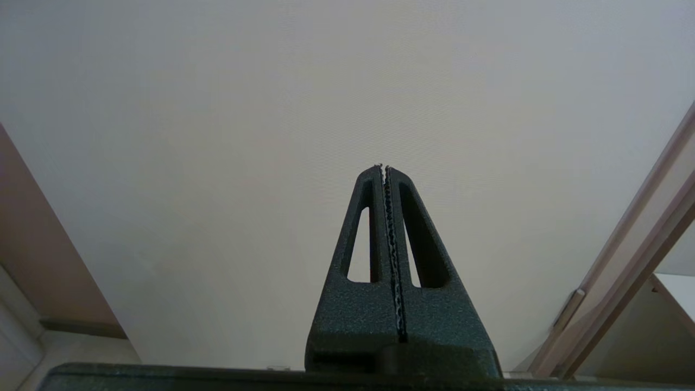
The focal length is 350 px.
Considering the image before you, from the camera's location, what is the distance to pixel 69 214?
1.922 ft

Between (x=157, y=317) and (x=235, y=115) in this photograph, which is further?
(x=157, y=317)

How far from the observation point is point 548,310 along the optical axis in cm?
71.1

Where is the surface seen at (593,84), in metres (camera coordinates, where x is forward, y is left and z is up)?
(0.423, -0.298, 0.138)

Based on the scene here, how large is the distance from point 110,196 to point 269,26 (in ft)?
1.25

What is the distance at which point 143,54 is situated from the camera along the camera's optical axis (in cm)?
42.5

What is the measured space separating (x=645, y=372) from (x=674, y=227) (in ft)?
1.47

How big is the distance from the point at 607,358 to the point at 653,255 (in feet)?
1.04

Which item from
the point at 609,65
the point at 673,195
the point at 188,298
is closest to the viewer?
the point at 609,65

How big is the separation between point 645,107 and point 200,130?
581 millimetres

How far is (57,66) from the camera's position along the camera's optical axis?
44.0 cm

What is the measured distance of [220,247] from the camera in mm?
617

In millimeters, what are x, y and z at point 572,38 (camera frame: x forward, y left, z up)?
(392, -253, 179)

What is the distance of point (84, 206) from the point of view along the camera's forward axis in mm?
572

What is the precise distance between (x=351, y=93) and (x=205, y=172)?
25.0 cm

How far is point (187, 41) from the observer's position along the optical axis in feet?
1.35

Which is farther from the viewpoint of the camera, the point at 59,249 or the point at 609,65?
the point at 59,249

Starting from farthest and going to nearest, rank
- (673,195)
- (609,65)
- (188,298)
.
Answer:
(188,298) > (673,195) > (609,65)

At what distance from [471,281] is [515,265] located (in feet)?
0.28

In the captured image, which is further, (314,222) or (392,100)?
(314,222)

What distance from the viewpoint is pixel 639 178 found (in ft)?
1.66

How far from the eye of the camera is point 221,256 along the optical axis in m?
0.63

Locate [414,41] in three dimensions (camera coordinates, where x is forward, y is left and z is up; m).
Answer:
(0.401, -0.076, 0.179)
